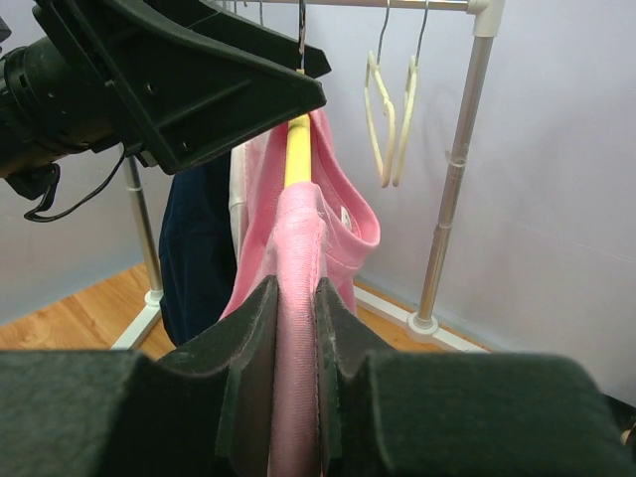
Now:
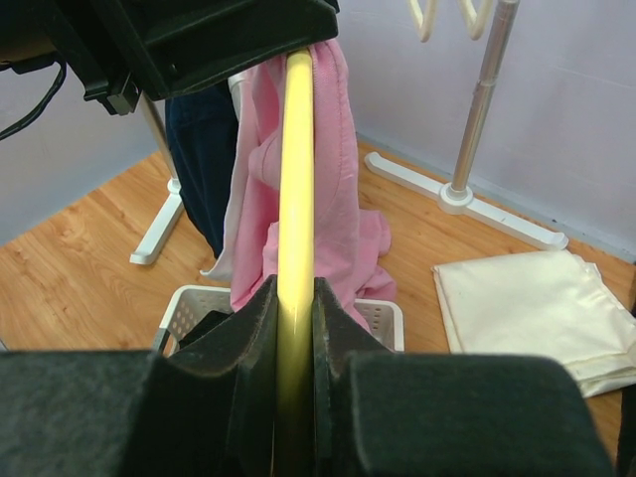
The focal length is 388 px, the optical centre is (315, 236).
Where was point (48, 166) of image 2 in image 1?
[28, 269]
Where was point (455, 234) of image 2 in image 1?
hidden
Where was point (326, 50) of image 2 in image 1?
moved
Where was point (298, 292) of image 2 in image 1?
moved
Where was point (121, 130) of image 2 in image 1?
[109, 242]
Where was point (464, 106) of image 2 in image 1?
[427, 244]
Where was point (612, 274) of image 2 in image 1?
hidden
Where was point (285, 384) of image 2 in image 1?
moved
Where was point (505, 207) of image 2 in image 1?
[468, 338]
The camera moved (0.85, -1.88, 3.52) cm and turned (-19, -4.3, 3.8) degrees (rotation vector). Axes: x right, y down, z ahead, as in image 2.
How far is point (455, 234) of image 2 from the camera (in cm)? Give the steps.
Match in image 1: hidden, so can't triangulate
Depth: about 65.4 cm
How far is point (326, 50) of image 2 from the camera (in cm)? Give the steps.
Match in image 1: it moved, so can't triangulate
Depth: about 18.0 cm
